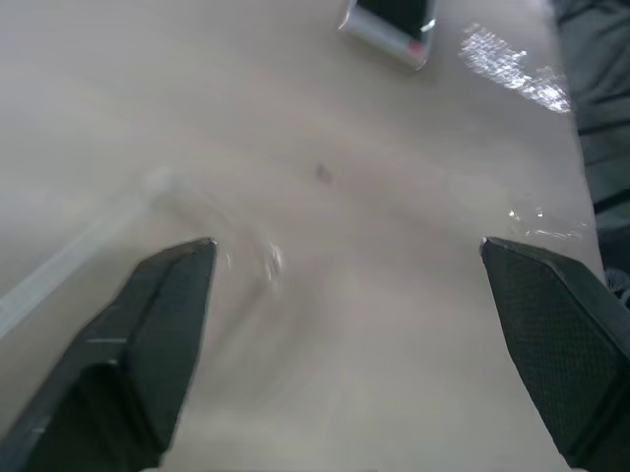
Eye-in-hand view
Do you think the spot at [532, 327] or the spot at [543, 62] is closer to the camera?
A. the spot at [543, 62] B. the spot at [532, 327]
B. the spot at [532, 327]
how far between the spot at [532, 327] and the table @ [506, 60]
A. 1 inch B. 11 inches C. 5 inches D. 3 inches
B. 11 inches
Does the gap between the lens and the spot at [577, 291] exceed 4 inches?
A. Yes B. No
B. No
Does the table @ [506, 60] appear deeper in the image than the spot at [271, 300]?
A. Yes B. No
A. Yes
How far is the spot at [507, 325] from me, looking through this camera?
A. 3 inches B. 7 inches C. 13 inches D. 2 inches
A. 3 inches
Give the depth of the spot at [162, 320] relative to the camera.
A. 8 inches B. 3 inches C. 5 inches
B. 3 inches
